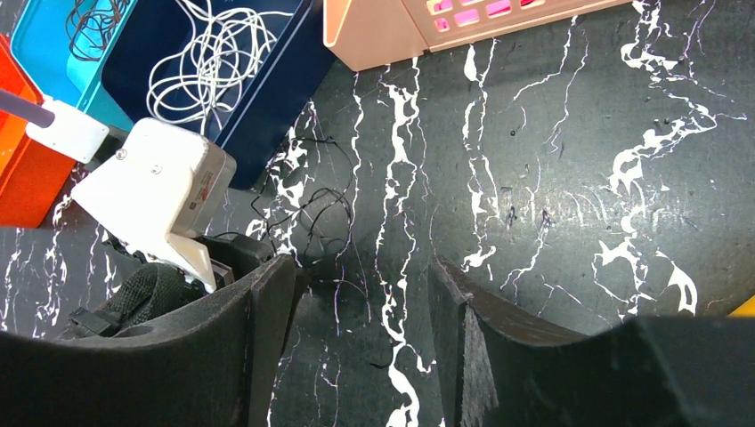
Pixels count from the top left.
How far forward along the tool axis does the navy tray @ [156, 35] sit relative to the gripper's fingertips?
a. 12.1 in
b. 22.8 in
a.
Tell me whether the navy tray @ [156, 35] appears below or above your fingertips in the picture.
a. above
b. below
a.
